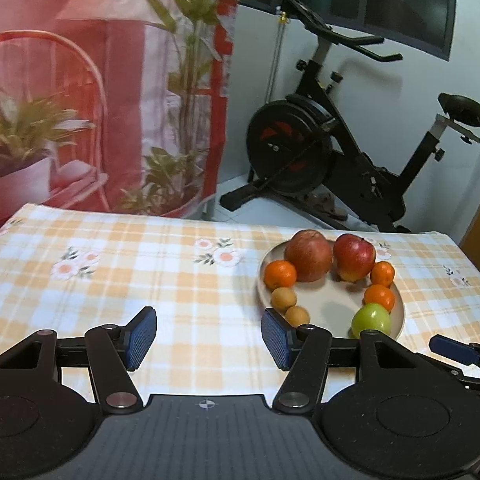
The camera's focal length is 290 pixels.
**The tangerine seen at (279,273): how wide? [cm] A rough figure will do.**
About 4 centimetres

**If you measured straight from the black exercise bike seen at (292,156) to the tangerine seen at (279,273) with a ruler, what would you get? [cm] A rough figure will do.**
About 109 centimetres

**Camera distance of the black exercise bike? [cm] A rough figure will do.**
About 127 centimetres

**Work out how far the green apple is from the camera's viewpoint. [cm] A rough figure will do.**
About 27 centimetres

